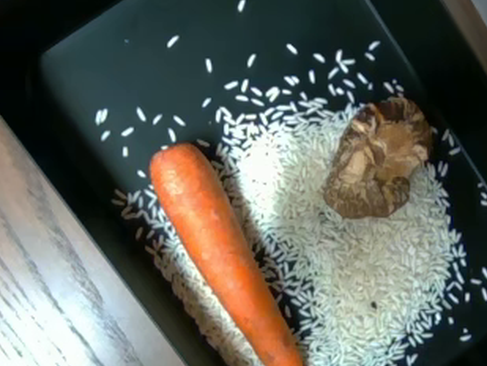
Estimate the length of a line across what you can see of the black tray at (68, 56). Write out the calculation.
True size: about 19.5 cm
Opposite edges: (129, 287), (461, 40)
Apparent size = sqrt((461 - 129)^2 + (287 - 40)^2) = 414 px
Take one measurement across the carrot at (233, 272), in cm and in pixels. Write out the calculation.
True size: about 2.3 cm
Opposite edges: (208, 285), (254, 262)
Apparent size = sqrt((254 - 208)^2 + (285 - 262)^2) = 51 px
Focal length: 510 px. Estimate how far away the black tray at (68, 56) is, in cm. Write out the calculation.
Distance = focal length * true size / apparent size = 510 * 19.5 / 414 = 24.0 cm
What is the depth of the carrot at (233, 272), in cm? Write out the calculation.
Distance = focal length * true size / apparent size = 510 * 2.3 / 51 = 23.0 cm
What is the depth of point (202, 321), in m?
0.258
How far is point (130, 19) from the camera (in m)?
0.248
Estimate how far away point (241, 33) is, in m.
0.255
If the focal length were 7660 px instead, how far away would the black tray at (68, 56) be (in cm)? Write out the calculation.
Distance = focal length * true size / apparent size = 7660 * 19.5 / 414 = 360.8 cm
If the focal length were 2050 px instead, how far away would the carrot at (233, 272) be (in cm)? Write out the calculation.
Distance = focal length * true size / apparent size = 2050 * 2.3 / 51 = 92.5 cm
